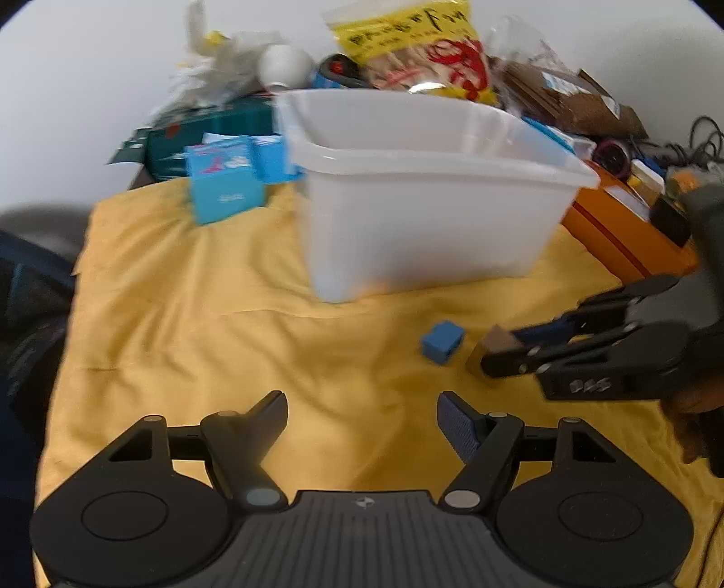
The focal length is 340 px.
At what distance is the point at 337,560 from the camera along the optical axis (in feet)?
0.147

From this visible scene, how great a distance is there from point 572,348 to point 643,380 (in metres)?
0.051

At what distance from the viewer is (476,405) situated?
226mm

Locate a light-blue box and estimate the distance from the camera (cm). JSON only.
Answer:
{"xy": [224, 180], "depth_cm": 30.7}

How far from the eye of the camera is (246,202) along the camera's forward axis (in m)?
0.339

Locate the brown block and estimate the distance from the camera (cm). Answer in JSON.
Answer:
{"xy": [495, 341], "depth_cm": 22.9}

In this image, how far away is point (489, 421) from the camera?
100 millimetres

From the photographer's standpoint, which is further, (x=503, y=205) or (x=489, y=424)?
(x=503, y=205)

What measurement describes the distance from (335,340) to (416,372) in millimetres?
63

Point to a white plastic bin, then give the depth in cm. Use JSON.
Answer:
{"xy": [430, 225], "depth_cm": 23.8}

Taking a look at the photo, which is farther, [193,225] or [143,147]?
[143,147]

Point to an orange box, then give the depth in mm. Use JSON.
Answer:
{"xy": [624, 235], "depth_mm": 333}

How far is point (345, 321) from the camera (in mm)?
263

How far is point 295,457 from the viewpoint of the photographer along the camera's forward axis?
0.614 feet

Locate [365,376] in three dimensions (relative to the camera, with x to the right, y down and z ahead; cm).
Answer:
(0.3, 3.7, 22.8)

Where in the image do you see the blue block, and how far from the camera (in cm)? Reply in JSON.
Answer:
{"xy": [442, 341], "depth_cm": 24.5}

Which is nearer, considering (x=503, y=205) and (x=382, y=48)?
(x=503, y=205)

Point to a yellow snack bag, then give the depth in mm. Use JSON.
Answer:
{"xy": [416, 49], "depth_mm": 420}

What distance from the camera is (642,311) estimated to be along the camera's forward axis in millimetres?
152

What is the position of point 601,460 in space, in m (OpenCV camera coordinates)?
(0.064, 0.037, 0.068)

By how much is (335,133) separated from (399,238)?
158 millimetres

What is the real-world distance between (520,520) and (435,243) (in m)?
0.229

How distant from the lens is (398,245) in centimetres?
24.7
